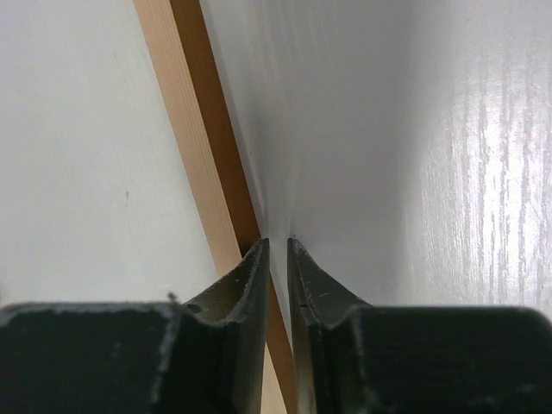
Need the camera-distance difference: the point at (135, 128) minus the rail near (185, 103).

About 4 centimetres.

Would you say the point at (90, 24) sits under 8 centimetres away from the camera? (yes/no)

No.

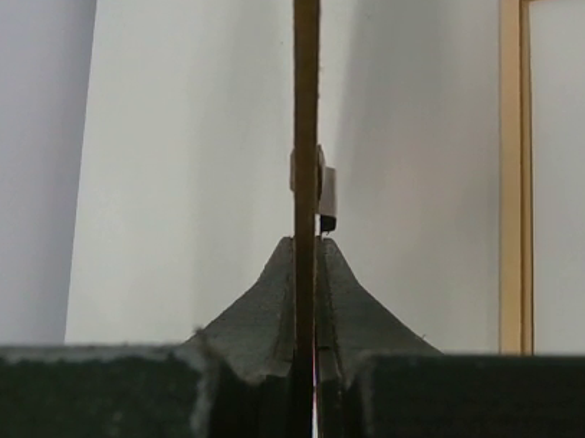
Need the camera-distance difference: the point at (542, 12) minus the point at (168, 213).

About -22 centimetres.

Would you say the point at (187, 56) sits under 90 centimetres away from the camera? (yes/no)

Yes.

